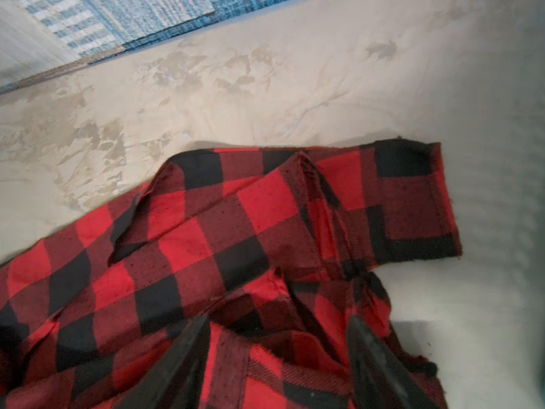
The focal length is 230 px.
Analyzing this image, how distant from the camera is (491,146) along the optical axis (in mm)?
148

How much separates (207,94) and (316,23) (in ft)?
0.389

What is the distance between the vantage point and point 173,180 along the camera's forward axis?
0.703 feet

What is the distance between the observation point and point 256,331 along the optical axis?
148 millimetres

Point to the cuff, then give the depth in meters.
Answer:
[415,201], 0.144 meters

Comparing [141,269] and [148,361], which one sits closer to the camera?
[148,361]

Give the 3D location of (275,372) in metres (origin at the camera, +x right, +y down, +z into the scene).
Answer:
(0.002, 0.080, 0.119)

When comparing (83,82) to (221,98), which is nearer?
(221,98)

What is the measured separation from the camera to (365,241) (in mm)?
151

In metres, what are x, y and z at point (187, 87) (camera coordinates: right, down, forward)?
(-0.086, -0.112, 0.235)

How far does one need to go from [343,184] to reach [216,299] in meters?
0.123

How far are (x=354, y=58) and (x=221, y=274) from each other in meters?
0.196

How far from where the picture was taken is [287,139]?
19.2 centimetres

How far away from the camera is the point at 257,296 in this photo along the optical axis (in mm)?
155

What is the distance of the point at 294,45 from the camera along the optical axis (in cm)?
20.7

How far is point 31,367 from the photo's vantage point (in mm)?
206

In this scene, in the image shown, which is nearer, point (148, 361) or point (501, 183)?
point (501, 183)

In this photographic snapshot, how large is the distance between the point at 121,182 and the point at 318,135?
0.199m
